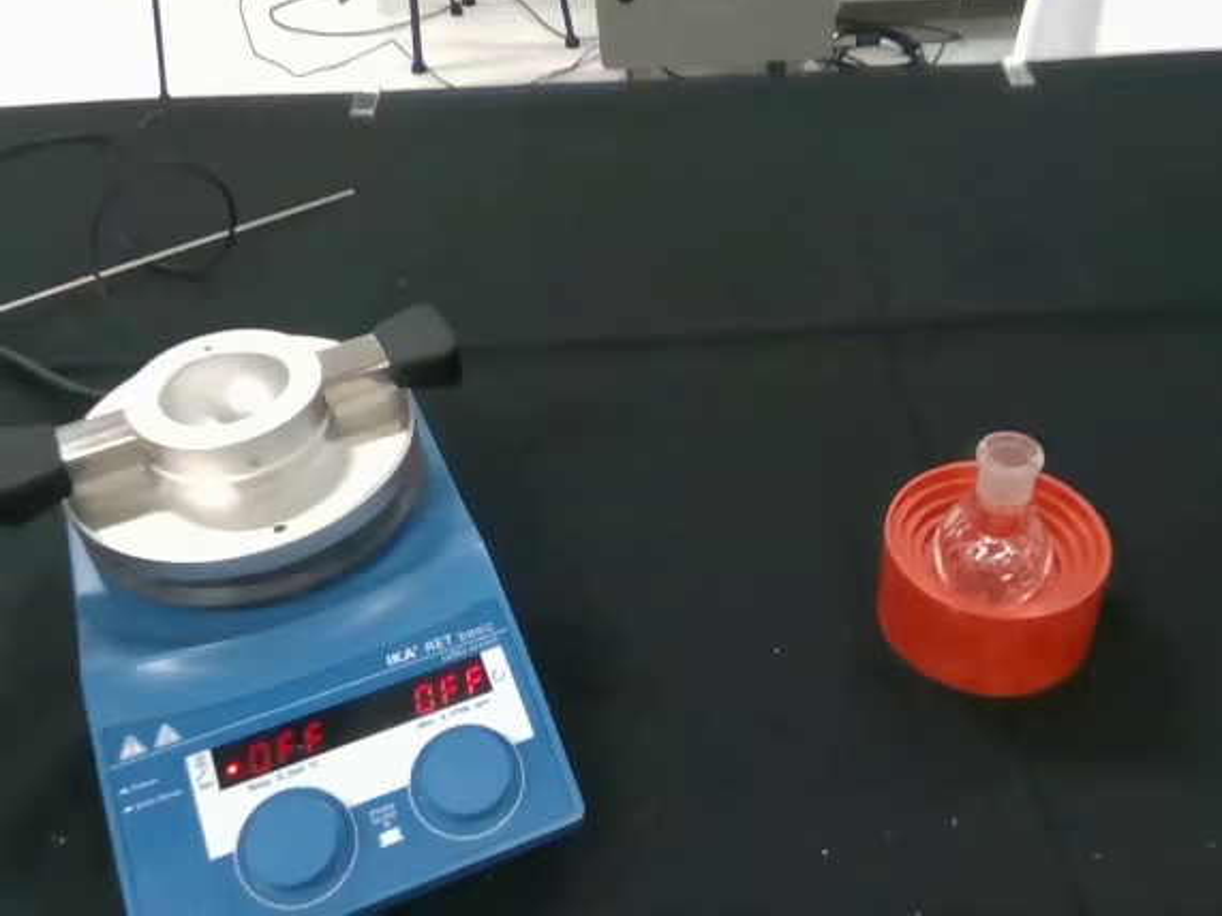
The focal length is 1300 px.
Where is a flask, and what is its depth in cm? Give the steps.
Location: (1000, 529)
Edge pixels: (942, 521), (1041, 521)
Apparent span = 1041 − 942 = 99 px
Physical span ≈ 4.1 cm
Distance from the camera = focal length × physical span ÷ apparent span = 1300 × 4.1 ÷ 99 = 53.8 cm
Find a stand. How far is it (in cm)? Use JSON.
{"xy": [996, 628], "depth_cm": 53.1}
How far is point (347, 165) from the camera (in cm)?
91.3
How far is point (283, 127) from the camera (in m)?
0.958
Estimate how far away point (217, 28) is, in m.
2.740
